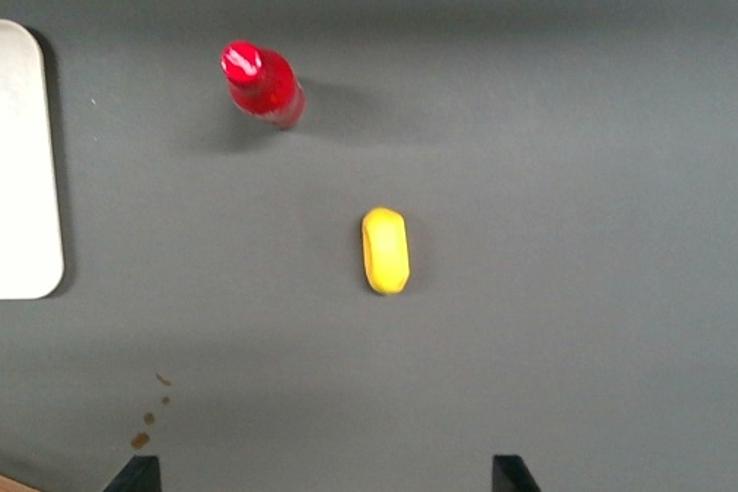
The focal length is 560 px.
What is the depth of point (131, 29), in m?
0.53
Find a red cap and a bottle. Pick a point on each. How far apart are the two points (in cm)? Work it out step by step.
Red cap: at (242, 67), depth ≈ 36.4 cm
Bottle: at (266, 89), depth ≈ 39.7 cm
Gap in the image plane ≈ 1.1 cm
Depth gap = 39.7 − 36.4 = 3.3 cm
Total distance = √(gap in the image plane² + depth gap²) = √(1.1² + 3.3²) = 3.5 cm
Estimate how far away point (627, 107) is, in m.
0.55
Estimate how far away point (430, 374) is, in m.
0.59
